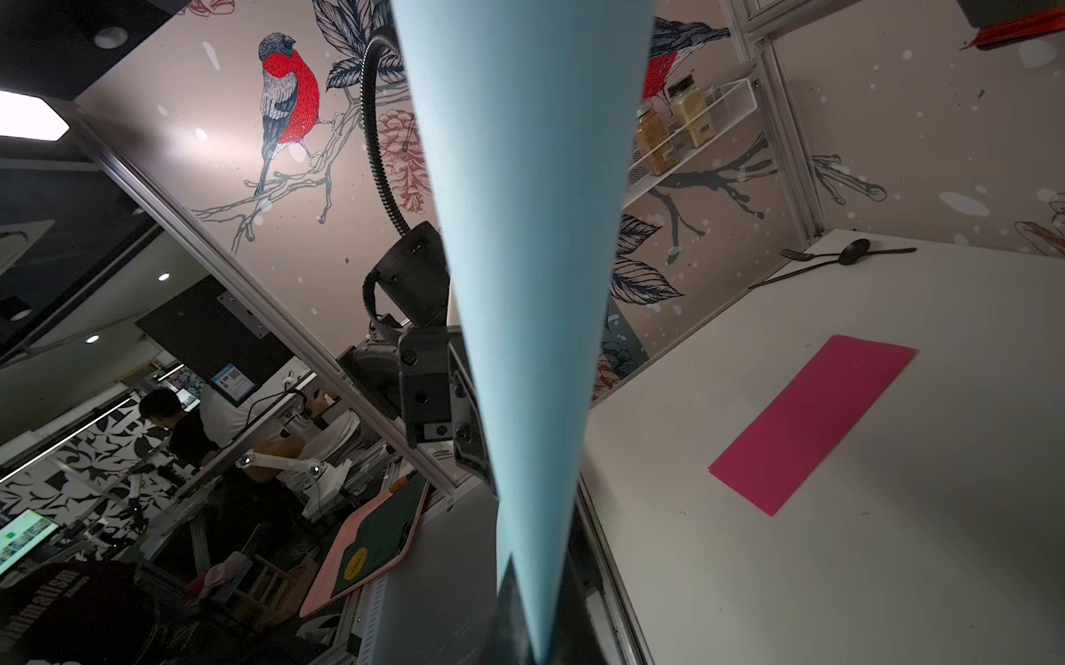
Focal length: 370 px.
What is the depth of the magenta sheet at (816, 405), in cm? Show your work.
Actual size ≈ 29.6 cm
Edges: (739, 493), (874, 342)
Size in the image = √((874 − 739)² + (493 − 342)²) = 203 px
Distance from the camera = focal length × actual size / size in the image = 370 × 29.6 / 203 = 54.0 cm
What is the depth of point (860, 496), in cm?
42.6
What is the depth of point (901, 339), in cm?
53.2
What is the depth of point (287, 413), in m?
0.885
